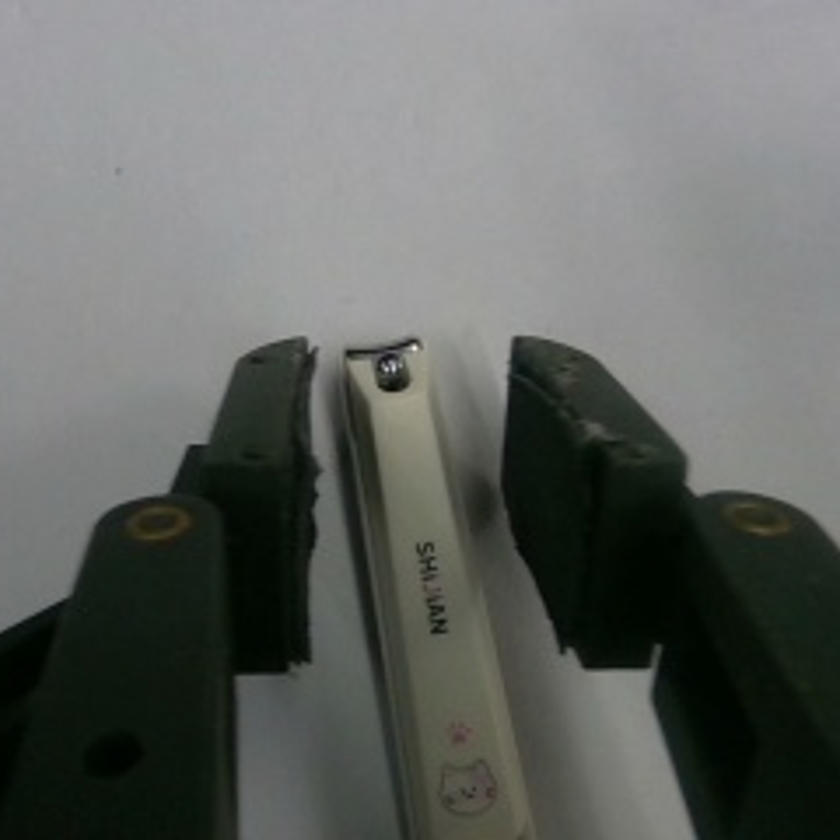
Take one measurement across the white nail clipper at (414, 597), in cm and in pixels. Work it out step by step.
True size ≈ 1.3 cm
Endpoints: (376, 604), (479, 587)
Apparent size = √((479 − 376)² + (604 − 587)²) = 104 px
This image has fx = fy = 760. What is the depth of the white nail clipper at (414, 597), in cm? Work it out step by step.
Depth = focal length × true size / apparent size = 760 × 1.3 / 104 = 9.5 cm
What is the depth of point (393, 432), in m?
0.10
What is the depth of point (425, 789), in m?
0.09
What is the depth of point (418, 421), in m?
0.10
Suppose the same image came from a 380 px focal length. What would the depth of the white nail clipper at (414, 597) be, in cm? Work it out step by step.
Depth = focal length × true size / apparent size = 380 × 1.3 / 104 = 4.8 cm
